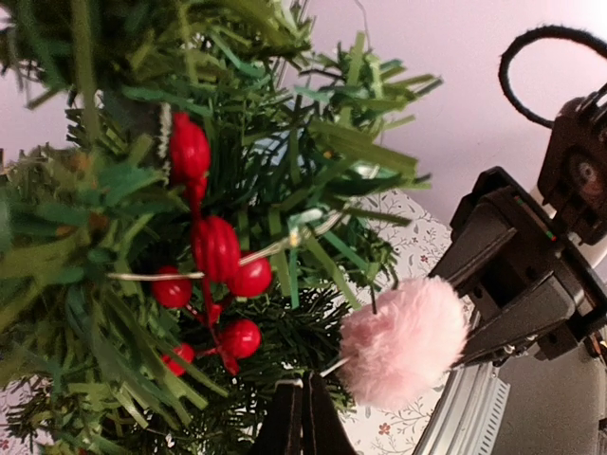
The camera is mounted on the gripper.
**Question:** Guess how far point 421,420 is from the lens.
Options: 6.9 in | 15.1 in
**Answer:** 15.1 in

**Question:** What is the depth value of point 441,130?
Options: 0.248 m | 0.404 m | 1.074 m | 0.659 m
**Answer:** 0.659 m

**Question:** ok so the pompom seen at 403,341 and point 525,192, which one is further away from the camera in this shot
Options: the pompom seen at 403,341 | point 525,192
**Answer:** point 525,192

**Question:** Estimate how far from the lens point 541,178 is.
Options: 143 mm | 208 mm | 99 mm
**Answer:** 99 mm

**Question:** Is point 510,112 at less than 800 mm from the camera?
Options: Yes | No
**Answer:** Yes

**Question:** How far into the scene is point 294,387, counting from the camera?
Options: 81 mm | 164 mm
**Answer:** 81 mm

